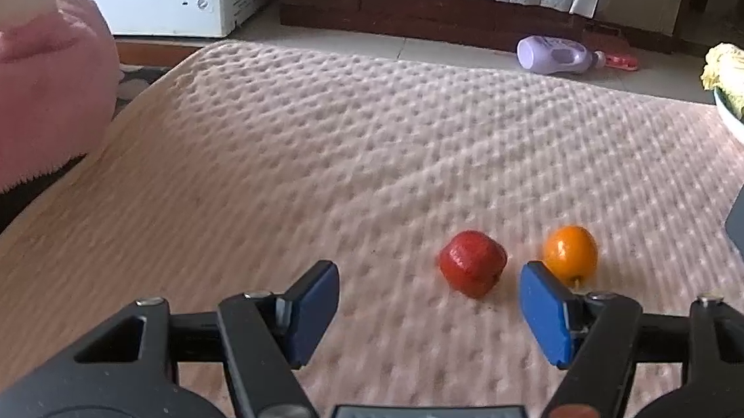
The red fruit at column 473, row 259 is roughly 3.3 centimetres across.
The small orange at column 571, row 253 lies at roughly 26.4 centimetres from the camera.
